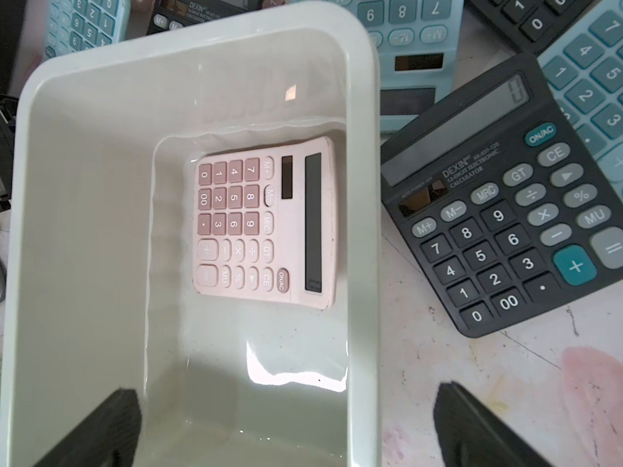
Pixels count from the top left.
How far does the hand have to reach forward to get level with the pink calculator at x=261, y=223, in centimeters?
Around 18.4 cm.
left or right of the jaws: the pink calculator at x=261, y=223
Left.
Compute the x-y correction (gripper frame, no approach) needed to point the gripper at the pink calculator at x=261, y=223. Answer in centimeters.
Left by 2.1 cm, then down by 4.3 cm.
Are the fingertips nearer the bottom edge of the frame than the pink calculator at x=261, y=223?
Yes.
